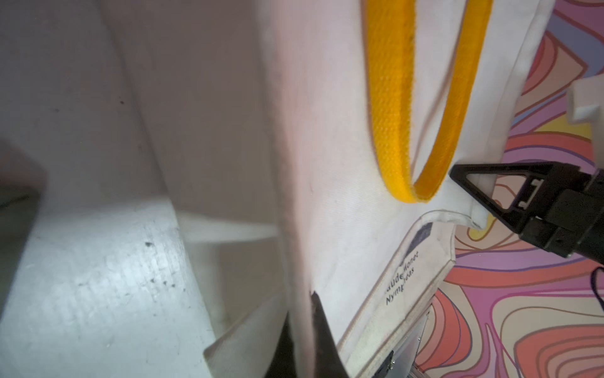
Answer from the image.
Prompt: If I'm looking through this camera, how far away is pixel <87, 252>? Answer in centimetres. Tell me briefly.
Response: The camera is 9.3 cm from pixel <87, 252>.

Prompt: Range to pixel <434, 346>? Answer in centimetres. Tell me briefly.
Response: 58.3 cm or so.

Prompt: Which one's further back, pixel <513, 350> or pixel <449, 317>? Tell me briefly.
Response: It would be pixel <449, 317>.

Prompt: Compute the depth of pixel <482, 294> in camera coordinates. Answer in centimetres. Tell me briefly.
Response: It's about 47.1 cm away.

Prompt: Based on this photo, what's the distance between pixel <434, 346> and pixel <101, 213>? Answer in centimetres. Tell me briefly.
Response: About 78.1 cm.

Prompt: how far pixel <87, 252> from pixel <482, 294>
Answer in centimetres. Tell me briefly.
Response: It comes to 65.4 cm.

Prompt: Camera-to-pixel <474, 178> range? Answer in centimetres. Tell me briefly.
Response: 23.5 cm.

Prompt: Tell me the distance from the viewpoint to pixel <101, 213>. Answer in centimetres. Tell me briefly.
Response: Around 9.2 cm.

